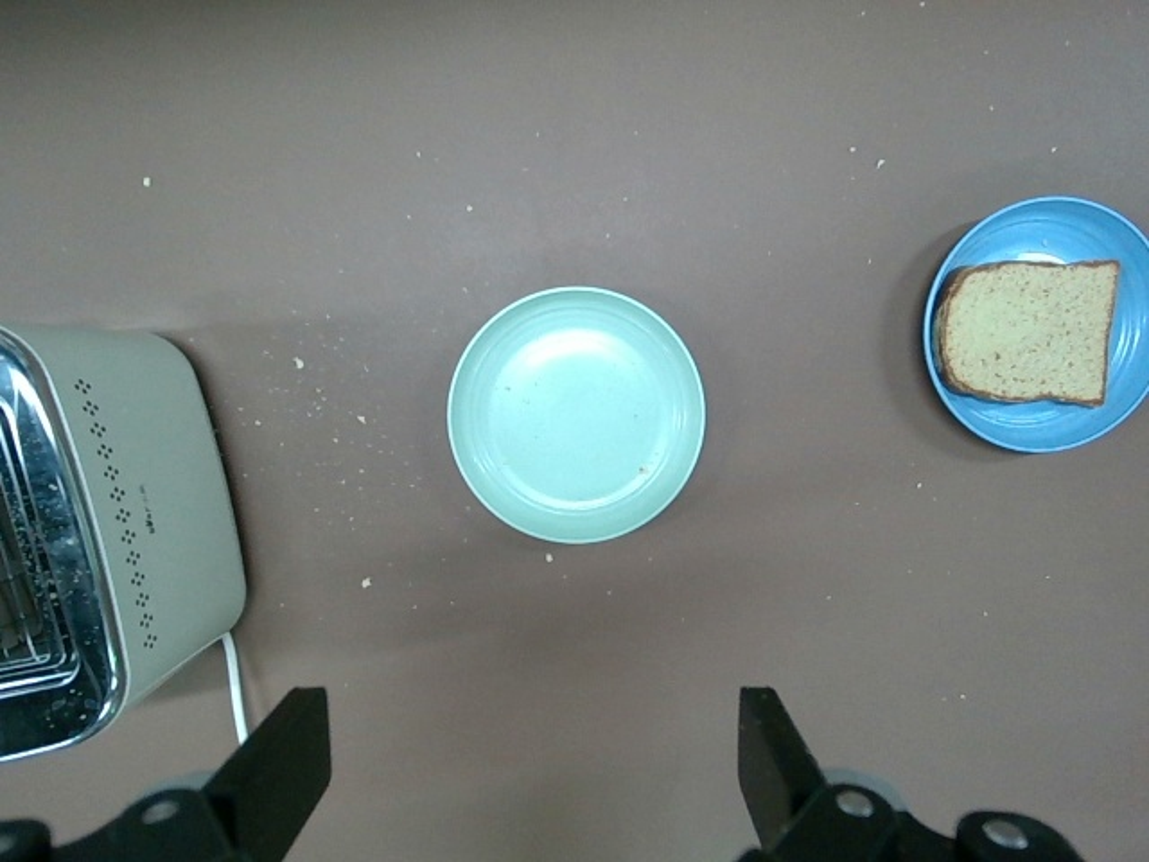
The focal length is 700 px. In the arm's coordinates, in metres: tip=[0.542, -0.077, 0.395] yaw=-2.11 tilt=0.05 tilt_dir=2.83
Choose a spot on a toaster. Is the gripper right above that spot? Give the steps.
Toaster: pixel (121, 564)
Going straight down, the gripper lands at: (562, 450)
Error right in the picture ≈ -0.256 m
Error up in the picture ≈ -0.039 m
Picture right, in the arm's axes = (cos(yaw), sin(yaw)) = (cos(-2.11), sin(-2.11)) = (-0.513, -0.858)
Picture up, in the arm's axes = (-sin(yaw), cos(yaw)) = (0.858, -0.513)
Move = error right · picture right + error up · picture up = -0.256 · (-0.513, -0.858) + (-0.039) · (0.858, -0.513) = (0.098, 0.240) m
New position = tip + move = (0.542, -0.077) + (0.098, 0.240) = (0.640, 0.163) m
Distance to move = √(0.098² + 0.240²) = 0.259 m
Lined up (within 0.02 m)? 0.259 ≥ 0.02, so no
